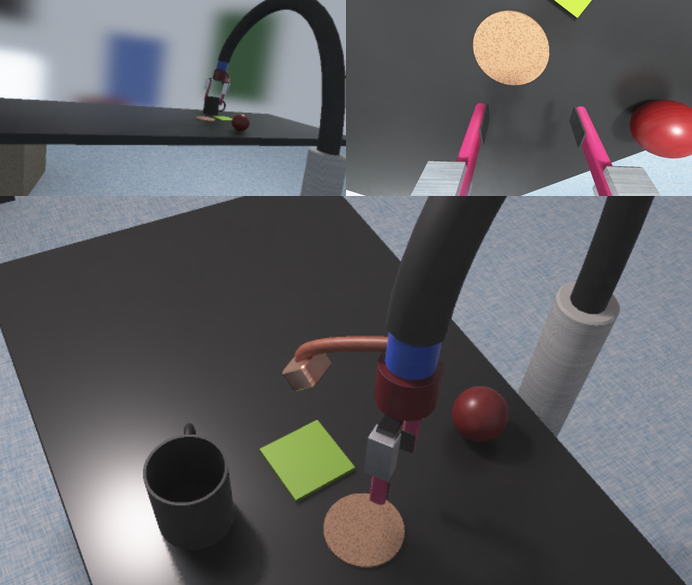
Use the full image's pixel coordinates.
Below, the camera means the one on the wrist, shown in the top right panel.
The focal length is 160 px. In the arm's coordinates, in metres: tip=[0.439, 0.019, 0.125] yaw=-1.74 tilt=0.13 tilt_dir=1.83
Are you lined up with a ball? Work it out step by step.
Ball: at (663, 128)
Where the gripper would land: (535, 65)
Offset right in the picture: about 0.137 m
Offset up in the picture: about -0.033 m
Picture right, in the arm's axes = (cos(yaw), sin(yaw)) = (cos(-1.74), sin(-1.74)) = (-0.168, -0.986)
Picture up, in the arm's axes = (-sin(yaw), cos(yaw)) = (0.986, -0.168)
Move = offset right * picture right + offset up * picture up = 0.137 * (-0.168, -0.986) + (-0.033) * (0.986, -0.168) = (-0.056, -0.130) m
Target = tip + move = (0.439, 0.019) + (-0.056, -0.130) = (0.383, -0.111) m
Distance to move = sqrt((-0.056)^2 + (-0.130)^2) = 0.142 m
Lined up (within 0.02 m)? 0.142 >= 0.02, so no
